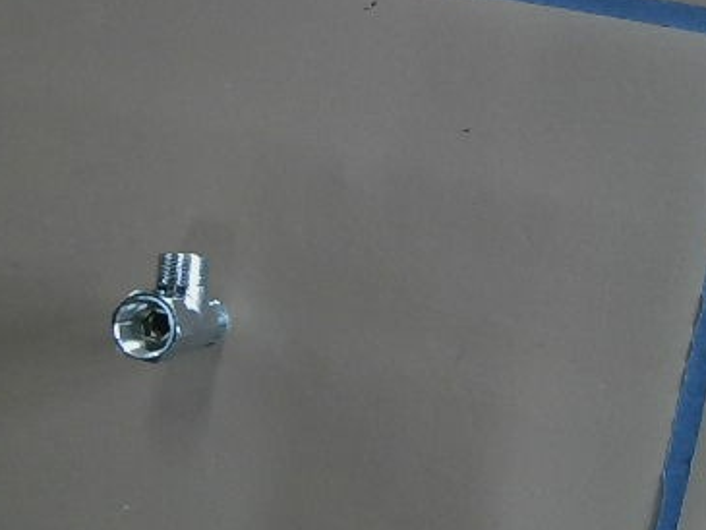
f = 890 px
Input: Is point [391, 33] less than 200 mm away from where the picture was taken? Return JSON.
Output: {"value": false}
Input: Can you tell how far point [165, 130] is from the camera (mm)? Return JSON.
Output: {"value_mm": 386}
Input: Report the point-to-point distance between point [95, 279] and point [289, 221]. Use mm. Return JSON.
Output: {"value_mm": 87}
Input: From this vantage point, how far off is point [399, 169] (mm)? Return JSON.
Output: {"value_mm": 365}
